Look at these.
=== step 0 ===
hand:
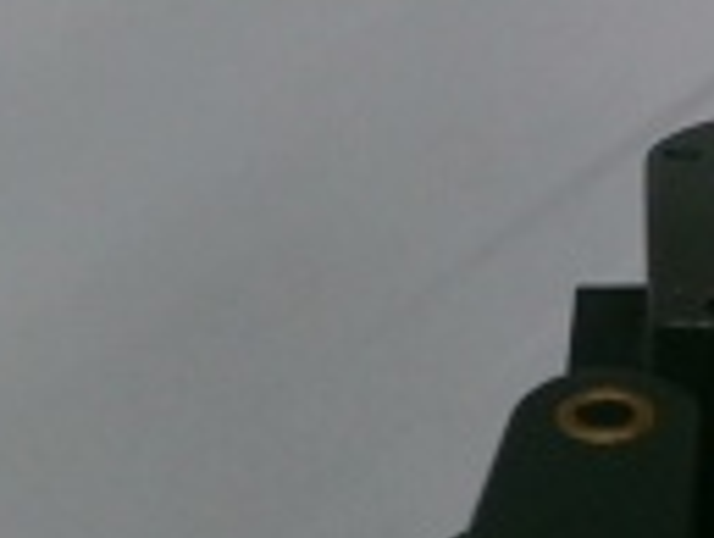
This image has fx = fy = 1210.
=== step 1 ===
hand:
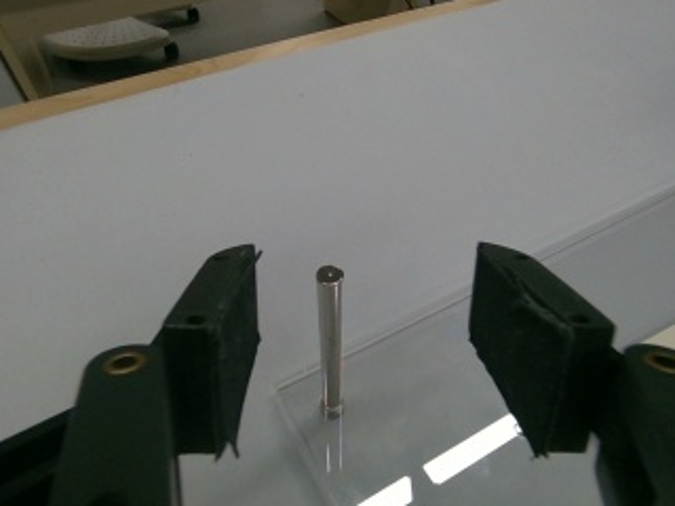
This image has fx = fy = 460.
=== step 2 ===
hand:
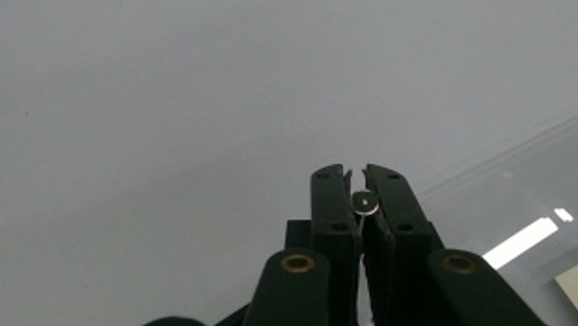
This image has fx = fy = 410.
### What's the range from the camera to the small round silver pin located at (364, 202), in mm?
approx. 93 millimeters

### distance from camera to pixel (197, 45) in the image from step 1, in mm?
approx. 1694 millimeters

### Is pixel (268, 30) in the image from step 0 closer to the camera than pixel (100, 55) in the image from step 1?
yes

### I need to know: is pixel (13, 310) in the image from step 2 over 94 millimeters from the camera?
yes

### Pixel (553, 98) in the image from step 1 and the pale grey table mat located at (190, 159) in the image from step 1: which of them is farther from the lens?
pixel (553, 98) in the image from step 1

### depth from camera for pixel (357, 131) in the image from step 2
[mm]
approx. 165 millimeters

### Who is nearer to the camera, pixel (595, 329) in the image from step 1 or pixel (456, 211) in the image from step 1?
pixel (595, 329) in the image from step 1

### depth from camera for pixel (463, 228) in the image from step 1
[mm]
approx. 209 millimeters

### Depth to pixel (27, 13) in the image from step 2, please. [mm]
approx. 186 millimeters

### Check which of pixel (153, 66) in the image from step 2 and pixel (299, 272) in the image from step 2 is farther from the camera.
pixel (153, 66) in the image from step 2

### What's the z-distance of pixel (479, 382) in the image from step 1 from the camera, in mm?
approx. 160 millimeters

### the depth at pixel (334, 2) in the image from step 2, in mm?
approx. 194 millimeters

